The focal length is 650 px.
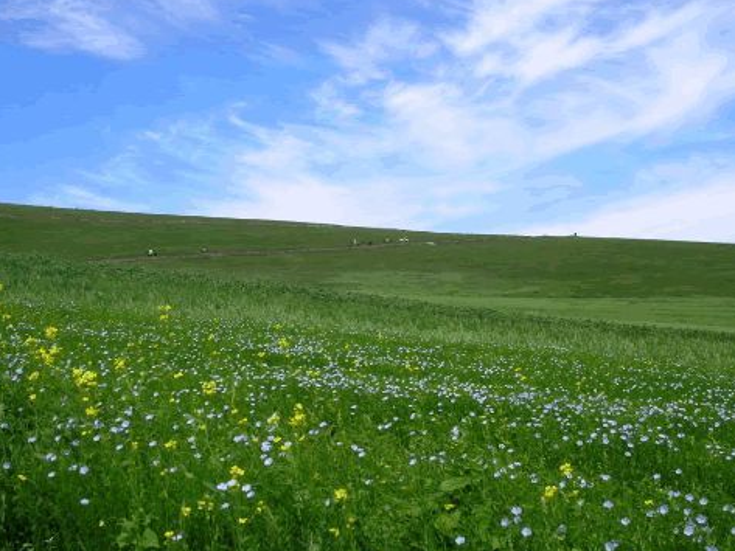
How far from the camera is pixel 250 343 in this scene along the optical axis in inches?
603

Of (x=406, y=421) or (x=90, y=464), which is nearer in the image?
(x=90, y=464)

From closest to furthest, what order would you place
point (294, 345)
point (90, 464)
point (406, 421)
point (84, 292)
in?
point (90, 464)
point (406, 421)
point (294, 345)
point (84, 292)

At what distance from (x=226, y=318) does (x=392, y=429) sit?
612 inches

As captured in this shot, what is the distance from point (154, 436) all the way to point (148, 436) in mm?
185

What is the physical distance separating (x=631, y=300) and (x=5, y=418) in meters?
58.0

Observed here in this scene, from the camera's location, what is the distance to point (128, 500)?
525cm

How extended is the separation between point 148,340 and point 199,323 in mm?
4722

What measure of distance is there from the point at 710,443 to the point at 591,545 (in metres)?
5.02

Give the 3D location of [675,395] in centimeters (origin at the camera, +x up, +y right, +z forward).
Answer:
(-247, 634, 1325)

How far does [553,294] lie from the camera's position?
62428 millimetres

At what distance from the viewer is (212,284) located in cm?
3846

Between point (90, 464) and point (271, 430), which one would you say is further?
point (271, 430)

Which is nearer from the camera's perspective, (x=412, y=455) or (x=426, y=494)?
(x=426, y=494)

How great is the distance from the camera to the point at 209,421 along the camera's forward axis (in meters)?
7.60

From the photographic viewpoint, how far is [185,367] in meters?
11.5

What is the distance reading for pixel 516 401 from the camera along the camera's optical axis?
10.1 metres

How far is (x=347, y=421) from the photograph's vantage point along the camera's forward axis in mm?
8762

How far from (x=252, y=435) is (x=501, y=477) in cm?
257

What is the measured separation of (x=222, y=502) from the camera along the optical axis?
5.09 meters

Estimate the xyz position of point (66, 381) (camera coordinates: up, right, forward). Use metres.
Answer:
(-1.36, -3.86, 8.38)

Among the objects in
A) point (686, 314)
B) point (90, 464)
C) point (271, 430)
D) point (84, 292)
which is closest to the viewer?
point (90, 464)

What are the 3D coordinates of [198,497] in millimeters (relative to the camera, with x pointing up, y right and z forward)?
(-1772, -1348, 5179)
